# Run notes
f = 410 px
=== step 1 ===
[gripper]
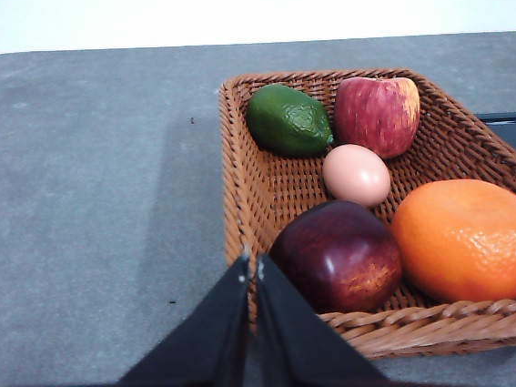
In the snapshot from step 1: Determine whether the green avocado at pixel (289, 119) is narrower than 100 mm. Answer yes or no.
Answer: Yes
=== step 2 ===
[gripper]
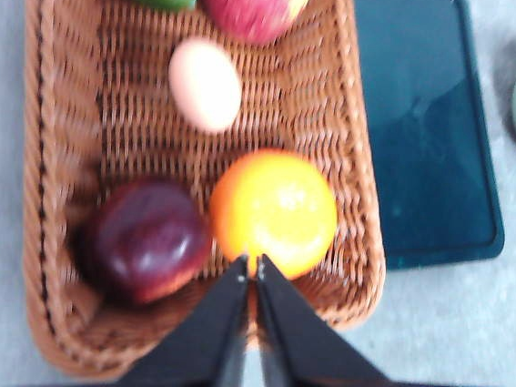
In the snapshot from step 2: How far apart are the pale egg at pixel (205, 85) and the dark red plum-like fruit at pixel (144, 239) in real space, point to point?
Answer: Approx. 101 mm
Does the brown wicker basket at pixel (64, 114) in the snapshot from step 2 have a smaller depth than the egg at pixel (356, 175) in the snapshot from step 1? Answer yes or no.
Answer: Yes
